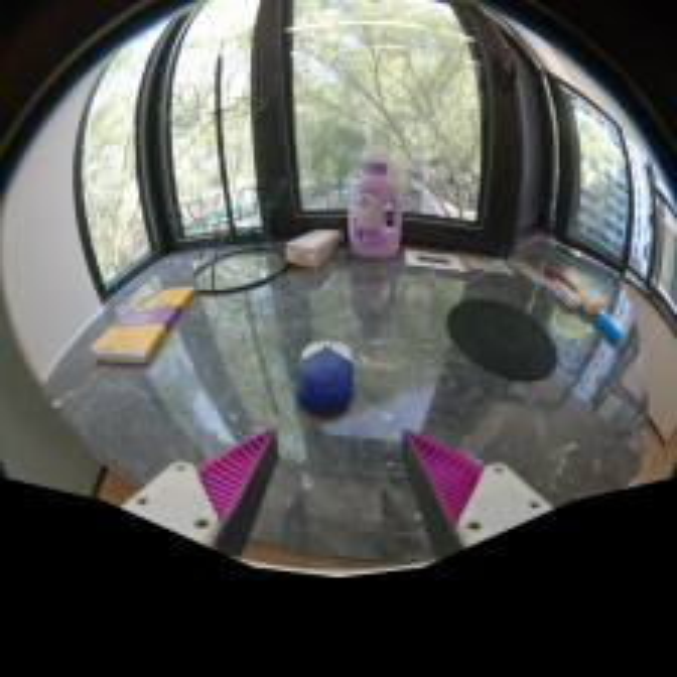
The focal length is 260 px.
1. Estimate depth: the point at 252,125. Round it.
approximately 52cm
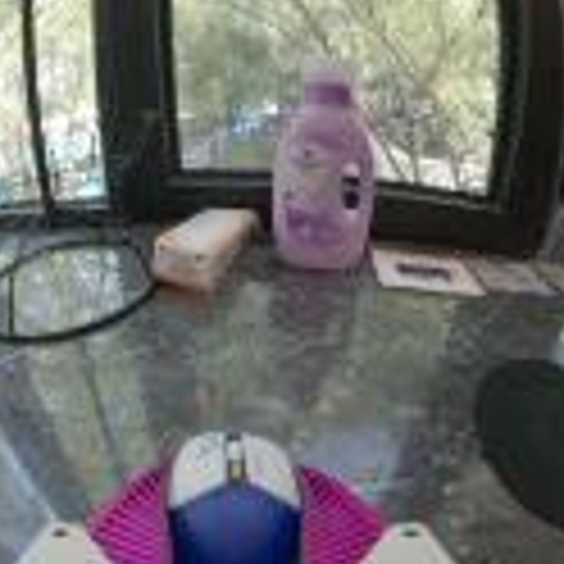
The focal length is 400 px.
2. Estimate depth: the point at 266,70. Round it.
approximately 55cm
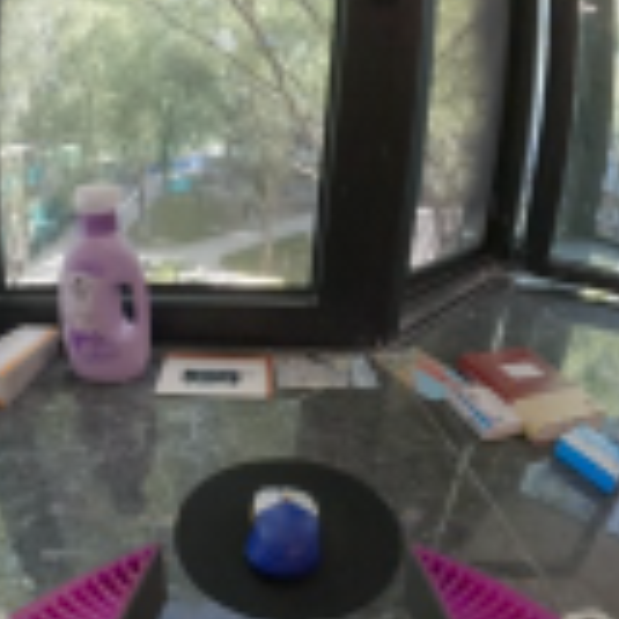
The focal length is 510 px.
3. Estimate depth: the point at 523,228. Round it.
approximately 134cm
